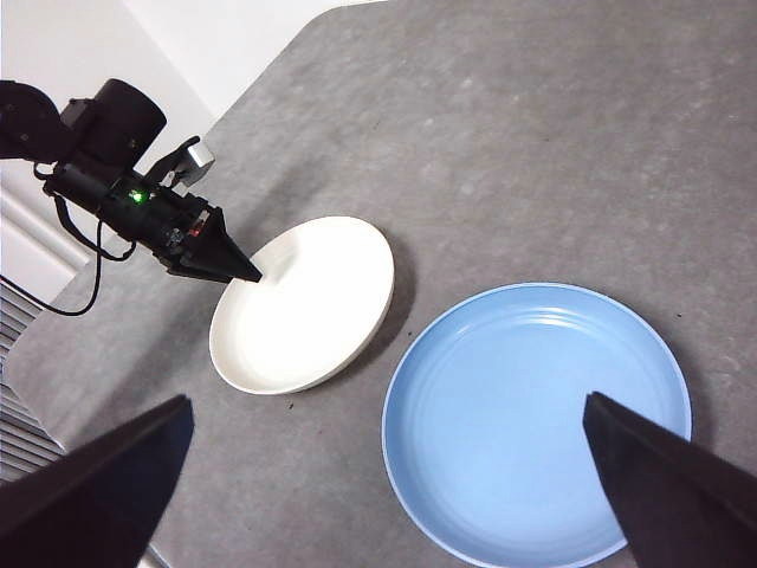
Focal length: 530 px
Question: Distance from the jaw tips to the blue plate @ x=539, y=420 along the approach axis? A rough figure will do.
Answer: 8 in.

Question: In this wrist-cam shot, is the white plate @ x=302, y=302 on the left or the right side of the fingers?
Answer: Left.

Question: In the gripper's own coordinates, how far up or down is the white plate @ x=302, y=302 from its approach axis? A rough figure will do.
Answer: Down: 5 in.

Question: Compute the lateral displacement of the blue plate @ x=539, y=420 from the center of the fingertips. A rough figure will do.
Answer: Right: 4 in.

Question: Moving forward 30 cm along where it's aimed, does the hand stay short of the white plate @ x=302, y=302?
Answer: Yep.

